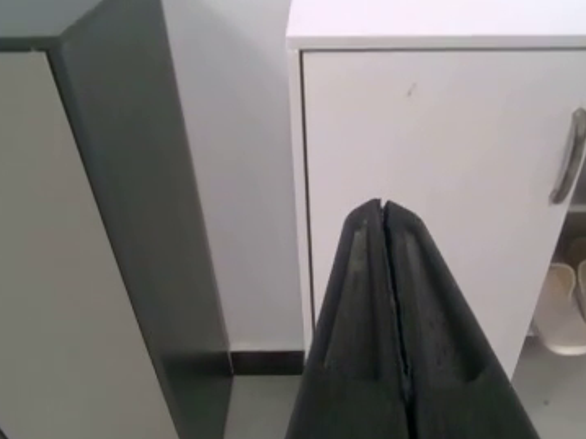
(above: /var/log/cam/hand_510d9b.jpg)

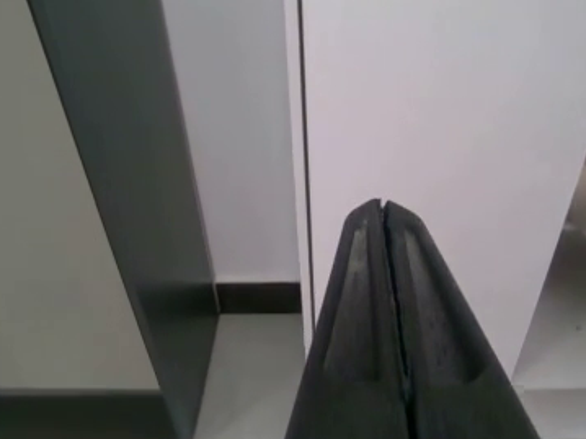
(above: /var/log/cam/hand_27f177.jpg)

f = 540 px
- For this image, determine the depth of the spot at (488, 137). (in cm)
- Measured from the camera, the spot at (488, 137) is 44.4 centimeters away.
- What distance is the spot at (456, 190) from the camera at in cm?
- The range from the camera to the spot at (456, 190) is 47.7 centimeters.
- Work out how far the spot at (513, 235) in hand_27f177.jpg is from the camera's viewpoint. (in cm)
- The range from the camera to the spot at (513, 235) in hand_27f177.jpg is 50.7 centimeters.
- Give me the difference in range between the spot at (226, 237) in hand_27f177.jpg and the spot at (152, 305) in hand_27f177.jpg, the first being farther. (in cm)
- Subtracting the depth of the spot at (152, 305) in hand_27f177.jpg from that of the spot at (226, 237) in hand_27f177.jpg gives 24.9 centimeters.
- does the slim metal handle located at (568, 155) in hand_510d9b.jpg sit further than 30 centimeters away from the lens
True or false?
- True.
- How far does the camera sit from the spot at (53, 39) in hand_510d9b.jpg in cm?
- Seen from the camera, the spot at (53, 39) in hand_510d9b.jpg lies at a depth of 42.1 centimeters.
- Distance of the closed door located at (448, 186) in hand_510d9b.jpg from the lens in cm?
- The camera sees the closed door located at (448, 186) in hand_510d9b.jpg at a depth of 47.2 centimeters.
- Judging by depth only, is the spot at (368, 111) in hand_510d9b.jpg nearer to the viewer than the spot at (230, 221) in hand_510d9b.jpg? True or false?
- True.
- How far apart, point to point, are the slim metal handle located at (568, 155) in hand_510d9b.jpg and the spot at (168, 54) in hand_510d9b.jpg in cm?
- Going straight from the slim metal handle located at (568, 155) in hand_510d9b.jpg to the spot at (168, 54) in hand_510d9b.jpg covers 47.7 centimeters.
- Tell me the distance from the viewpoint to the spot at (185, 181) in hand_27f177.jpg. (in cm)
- The range from the camera to the spot at (185, 181) in hand_27f177.jpg is 75.8 centimeters.
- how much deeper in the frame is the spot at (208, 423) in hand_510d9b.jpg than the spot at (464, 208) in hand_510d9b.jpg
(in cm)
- The difference in camera distance, the spot at (208, 423) in hand_510d9b.jpg minus the spot at (464, 208) in hand_510d9b.jpg, is 38.3 centimeters.
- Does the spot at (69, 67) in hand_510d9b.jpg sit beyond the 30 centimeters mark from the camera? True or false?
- True.
